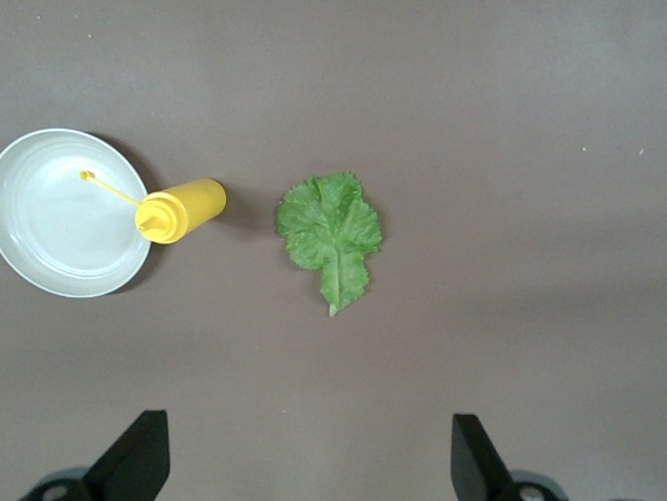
how far ahead along the gripper direction is the green lettuce leaf
In centimeters, please. Roughly is fine. Number only.

40

End effector frame, image vertical: up or down toward the green lettuce leaf?

up

